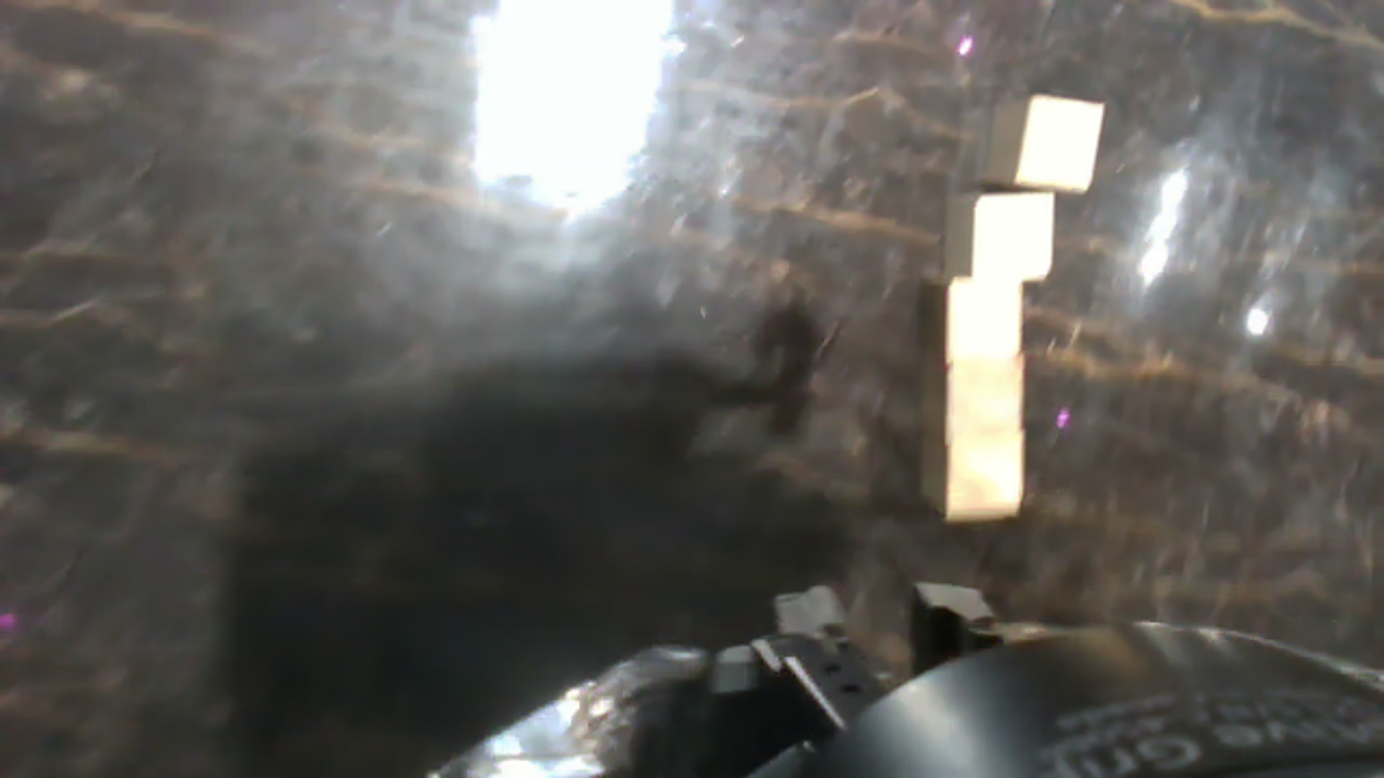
Prompt: How far is the tan block near <974, 387> from me, looking through this camera? Measure in millimetres. Number only.
Response: 377

Prompt: The tan block near <974, 387>: how wide? Measure in millimetres. Number only.
Response: 37

Prompt: need width of the light-tan wooden block near <974, 463>
Measure in millimetres. Number only.
Response: 40

Prompt: Work out how far the light-tan wooden block near <974, 463> is from the camera's viewpoint. Measure in millimetres. Number only.
Response: 382

